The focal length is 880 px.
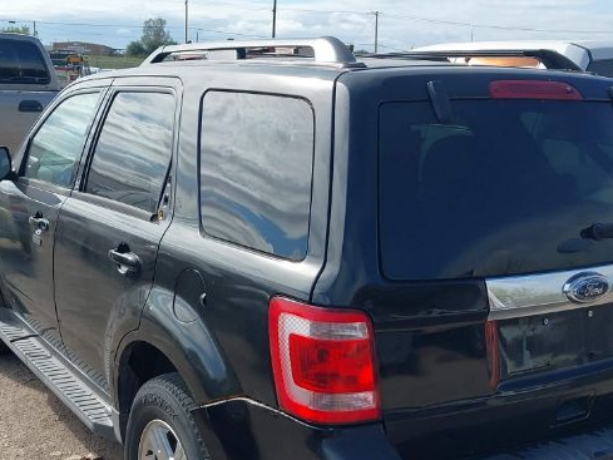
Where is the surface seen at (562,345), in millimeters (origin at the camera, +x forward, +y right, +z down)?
(2756, 792, 359)

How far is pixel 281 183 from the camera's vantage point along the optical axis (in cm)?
271

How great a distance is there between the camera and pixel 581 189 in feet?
9.49

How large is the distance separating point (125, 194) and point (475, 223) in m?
1.56

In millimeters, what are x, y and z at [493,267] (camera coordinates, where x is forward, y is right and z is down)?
(2611, 546, 112)

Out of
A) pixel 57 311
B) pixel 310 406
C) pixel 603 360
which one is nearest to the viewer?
pixel 310 406

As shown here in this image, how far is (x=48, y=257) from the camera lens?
4.15 metres

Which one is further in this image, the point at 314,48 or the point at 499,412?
the point at 314,48

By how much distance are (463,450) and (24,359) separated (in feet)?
8.67

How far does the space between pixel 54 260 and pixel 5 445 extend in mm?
1070

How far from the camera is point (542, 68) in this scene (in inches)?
137

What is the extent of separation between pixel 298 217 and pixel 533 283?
2.38 feet

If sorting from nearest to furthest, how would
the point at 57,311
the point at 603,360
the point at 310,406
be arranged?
the point at 310,406, the point at 603,360, the point at 57,311

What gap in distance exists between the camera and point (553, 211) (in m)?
2.79

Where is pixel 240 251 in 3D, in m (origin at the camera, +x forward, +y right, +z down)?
(2.76, -0.21, 0.07)

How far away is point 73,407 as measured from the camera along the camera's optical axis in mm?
3827

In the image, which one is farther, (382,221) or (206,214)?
(206,214)

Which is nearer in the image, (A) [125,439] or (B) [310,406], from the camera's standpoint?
(B) [310,406]

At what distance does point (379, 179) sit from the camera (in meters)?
2.53

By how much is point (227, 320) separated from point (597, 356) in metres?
1.19

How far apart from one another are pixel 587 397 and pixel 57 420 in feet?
9.69

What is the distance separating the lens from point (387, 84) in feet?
8.69

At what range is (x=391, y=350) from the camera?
8.10ft
